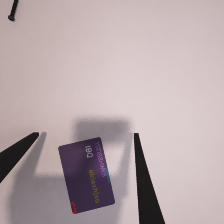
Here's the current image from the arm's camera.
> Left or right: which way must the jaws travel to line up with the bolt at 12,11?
Left
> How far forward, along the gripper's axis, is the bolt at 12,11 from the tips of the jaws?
7.2 centimeters
